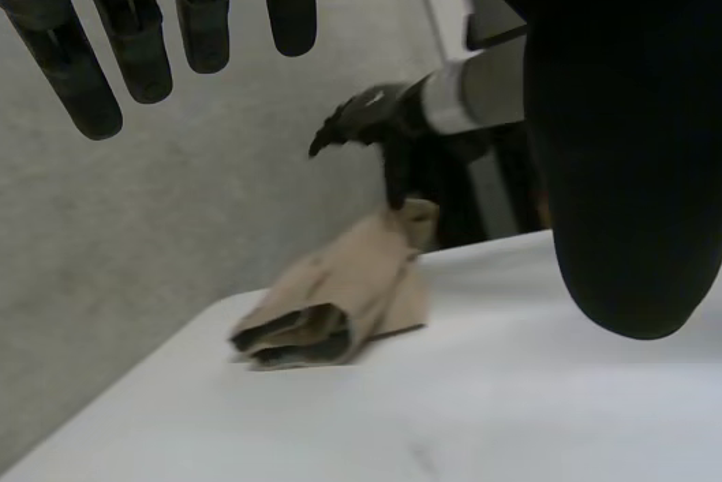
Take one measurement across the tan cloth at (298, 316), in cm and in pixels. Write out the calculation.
Real size ≈ 22.3 cm
Endpoints: (236, 346), (410, 264)
Size in the image = √((410 − 236)² + (346 − 264)²) = 192 px
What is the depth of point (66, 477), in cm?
54.1
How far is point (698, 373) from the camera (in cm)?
34.9
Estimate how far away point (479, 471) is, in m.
0.337
